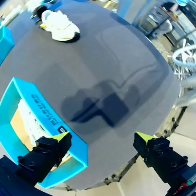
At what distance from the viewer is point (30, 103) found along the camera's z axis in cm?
21.4

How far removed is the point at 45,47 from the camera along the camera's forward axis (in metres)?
0.337

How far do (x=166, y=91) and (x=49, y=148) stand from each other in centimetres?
55.7

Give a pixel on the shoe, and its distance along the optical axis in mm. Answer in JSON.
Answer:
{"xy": [64, 28], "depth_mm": 276}

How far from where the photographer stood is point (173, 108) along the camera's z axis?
4.241 feet

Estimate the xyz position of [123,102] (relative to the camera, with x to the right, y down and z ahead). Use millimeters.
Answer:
(108, 20, 366)

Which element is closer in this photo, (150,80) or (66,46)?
(66,46)

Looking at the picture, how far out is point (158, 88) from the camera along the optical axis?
15.35 inches

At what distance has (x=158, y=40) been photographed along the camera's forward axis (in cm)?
129.8

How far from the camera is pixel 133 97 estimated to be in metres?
0.372

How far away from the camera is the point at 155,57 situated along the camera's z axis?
39.6 centimetres

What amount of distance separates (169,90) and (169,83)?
44 mm

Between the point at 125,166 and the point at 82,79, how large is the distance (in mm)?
1590

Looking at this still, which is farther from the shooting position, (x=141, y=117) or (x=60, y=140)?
(x=141, y=117)

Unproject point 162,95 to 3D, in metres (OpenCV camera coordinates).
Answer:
(0.350, -0.014, 0.392)

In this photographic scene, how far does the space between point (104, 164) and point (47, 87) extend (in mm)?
446

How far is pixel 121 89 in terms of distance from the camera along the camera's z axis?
14.46 inches

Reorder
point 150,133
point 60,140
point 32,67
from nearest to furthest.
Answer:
point 60,140 → point 32,67 → point 150,133
